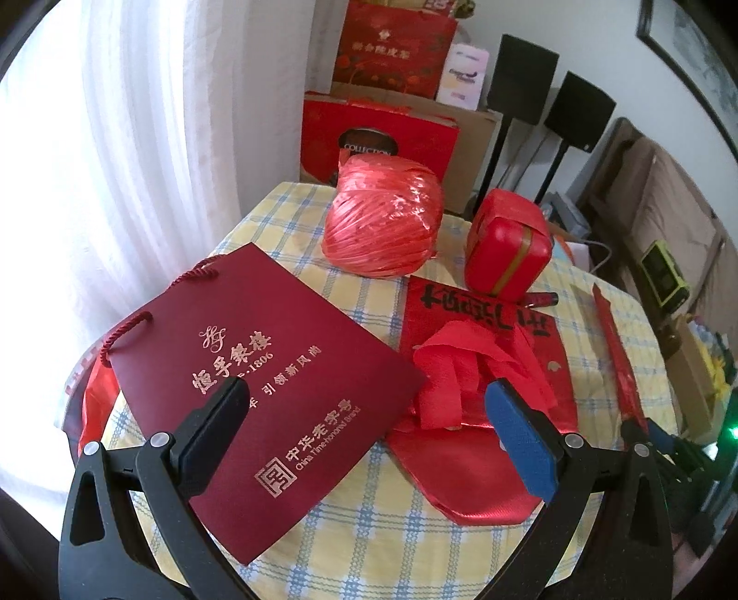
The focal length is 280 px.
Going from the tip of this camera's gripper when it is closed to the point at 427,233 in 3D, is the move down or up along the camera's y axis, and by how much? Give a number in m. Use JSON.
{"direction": "up", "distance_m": 0.078}

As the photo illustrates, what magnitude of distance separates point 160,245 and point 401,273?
1.061 ft

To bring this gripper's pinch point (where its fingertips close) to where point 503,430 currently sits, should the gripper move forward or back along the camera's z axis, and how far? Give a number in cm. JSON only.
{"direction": "back", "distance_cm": 4.5}

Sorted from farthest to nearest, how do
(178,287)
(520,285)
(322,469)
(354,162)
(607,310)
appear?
(607,310), (520,285), (354,162), (178,287), (322,469)

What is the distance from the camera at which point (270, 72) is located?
274 mm

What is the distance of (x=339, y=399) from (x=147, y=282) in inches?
14.73

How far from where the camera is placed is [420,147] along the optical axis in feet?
1.581

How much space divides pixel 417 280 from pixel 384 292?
1.17 inches

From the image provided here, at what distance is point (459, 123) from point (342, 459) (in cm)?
62.2

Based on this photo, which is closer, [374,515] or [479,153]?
[374,515]

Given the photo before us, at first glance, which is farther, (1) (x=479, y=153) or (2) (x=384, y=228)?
(1) (x=479, y=153)

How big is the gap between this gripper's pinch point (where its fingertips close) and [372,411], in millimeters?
25

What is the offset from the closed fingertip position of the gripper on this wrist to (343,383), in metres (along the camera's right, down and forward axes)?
(-0.012, 0.011, 0.015)

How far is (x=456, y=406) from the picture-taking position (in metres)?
0.149

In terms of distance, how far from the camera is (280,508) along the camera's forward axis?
9.8 centimetres

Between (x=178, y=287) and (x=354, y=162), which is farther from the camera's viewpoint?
(x=354, y=162)

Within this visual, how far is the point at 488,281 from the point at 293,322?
0.167 m

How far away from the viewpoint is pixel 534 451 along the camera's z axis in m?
0.064

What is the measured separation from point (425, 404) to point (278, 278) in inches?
4.95

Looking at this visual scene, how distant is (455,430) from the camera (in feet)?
0.507

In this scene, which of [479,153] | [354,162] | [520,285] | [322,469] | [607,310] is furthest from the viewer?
[479,153]

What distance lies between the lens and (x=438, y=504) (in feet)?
0.412

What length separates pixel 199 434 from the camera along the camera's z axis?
0.066 m

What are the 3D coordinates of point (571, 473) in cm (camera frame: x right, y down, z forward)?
(5.2, 4.5, 4.8)

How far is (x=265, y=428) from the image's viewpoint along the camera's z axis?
0.123 meters

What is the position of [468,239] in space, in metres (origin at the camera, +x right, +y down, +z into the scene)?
(0.105, -0.059, 0.277)

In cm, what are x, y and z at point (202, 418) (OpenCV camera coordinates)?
(-5.1, 3.8, 7.2)
